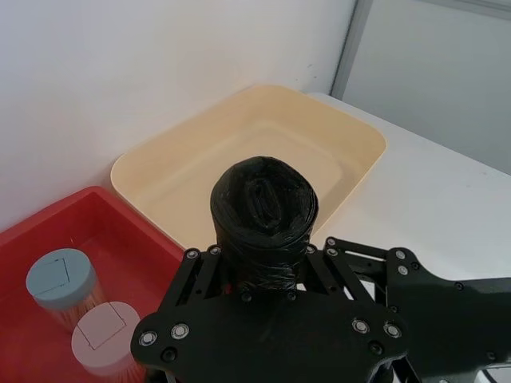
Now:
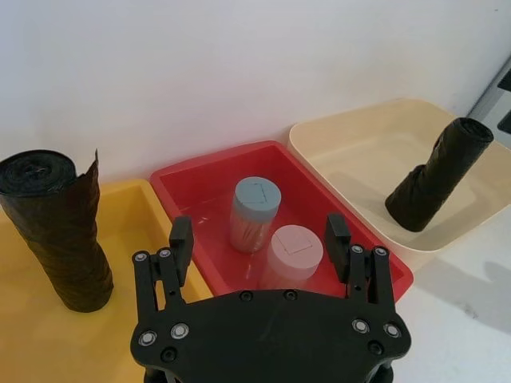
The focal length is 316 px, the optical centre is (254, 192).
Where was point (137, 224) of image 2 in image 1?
out of view
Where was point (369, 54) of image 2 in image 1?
[181, 57]
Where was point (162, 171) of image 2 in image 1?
out of view
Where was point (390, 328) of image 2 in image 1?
on the gripper
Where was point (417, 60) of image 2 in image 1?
[247, 46]
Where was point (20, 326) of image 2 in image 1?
out of view
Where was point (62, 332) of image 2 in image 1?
out of view
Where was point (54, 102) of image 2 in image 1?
out of view
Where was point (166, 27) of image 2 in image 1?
out of view
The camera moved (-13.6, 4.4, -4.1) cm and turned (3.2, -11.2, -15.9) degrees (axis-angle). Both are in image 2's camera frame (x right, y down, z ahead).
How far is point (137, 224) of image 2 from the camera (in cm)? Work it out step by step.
Same point in image 1: out of view, so can't triangulate
Depth ≈ 36.6 cm
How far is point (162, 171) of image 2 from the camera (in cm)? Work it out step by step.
Same point in image 1: out of view, so can't triangulate
Depth ≈ 36.1 cm
